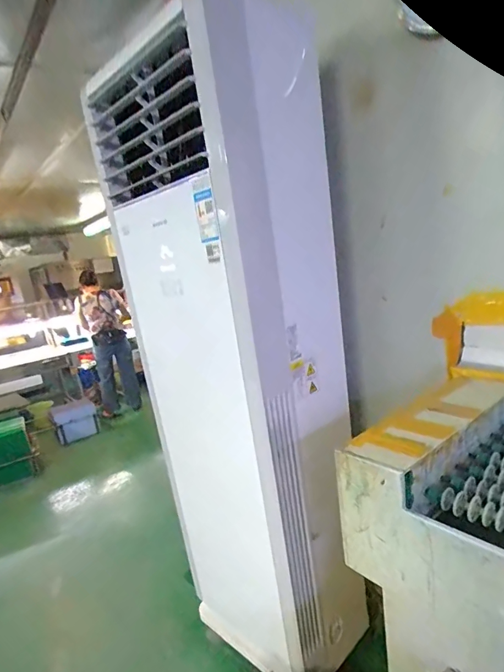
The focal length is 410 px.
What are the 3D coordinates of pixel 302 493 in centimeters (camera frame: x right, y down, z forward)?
(15.7, 49.1, 121.4)

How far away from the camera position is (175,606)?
1789mm

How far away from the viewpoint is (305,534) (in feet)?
4.033

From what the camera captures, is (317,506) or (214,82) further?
(317,506)

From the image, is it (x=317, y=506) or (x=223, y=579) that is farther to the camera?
(x=223, y=579)

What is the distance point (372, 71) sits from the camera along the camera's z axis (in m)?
1.400

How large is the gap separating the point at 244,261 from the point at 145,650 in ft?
5.434

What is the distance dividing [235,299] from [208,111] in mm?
441

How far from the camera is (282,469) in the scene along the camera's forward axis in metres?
1.162

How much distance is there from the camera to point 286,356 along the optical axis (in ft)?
3.771

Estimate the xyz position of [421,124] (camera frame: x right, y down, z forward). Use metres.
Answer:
(0.513, -0.628, 1.291)

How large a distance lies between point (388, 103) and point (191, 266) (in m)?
0.837

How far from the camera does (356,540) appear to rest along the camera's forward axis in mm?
788

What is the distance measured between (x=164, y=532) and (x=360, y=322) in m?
1.684

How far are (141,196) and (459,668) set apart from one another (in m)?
1.439

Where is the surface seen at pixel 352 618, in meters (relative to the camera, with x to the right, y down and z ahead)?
(0.371, 1.045, 1.393)

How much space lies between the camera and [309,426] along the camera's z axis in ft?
4.042

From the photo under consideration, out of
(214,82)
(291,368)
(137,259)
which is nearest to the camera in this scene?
(214,82)

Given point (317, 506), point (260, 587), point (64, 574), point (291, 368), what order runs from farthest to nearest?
1. point (64, 574)
2. point (260, 587)
3. point (317, 506)
4. point (291, 368)

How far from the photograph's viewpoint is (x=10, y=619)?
6.325ft

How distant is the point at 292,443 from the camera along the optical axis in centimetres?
119.3

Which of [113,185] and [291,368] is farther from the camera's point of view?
[113,185]

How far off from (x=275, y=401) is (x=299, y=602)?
2.261 ft
